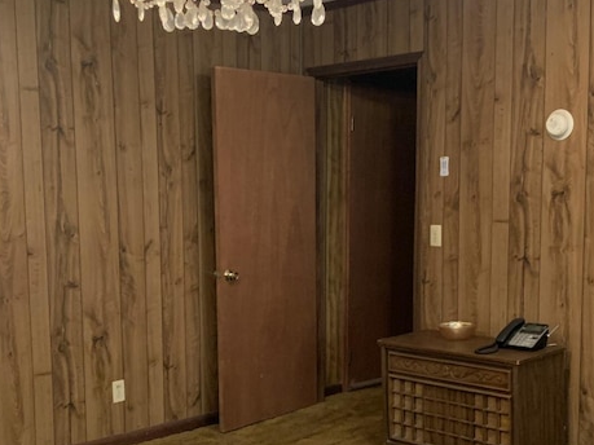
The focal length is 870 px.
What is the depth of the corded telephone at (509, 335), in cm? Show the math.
Opposite edges: (476, 349), (547, 344)
True span parallel to the image plane: about 34.5 cm
Span in the image = sqrt((547 - 476)^2 + (349 - 344)^2) = 71 px
Distance = focal length * true span / span in the image = 870 * 34.5 / 71 = 422.7 cm
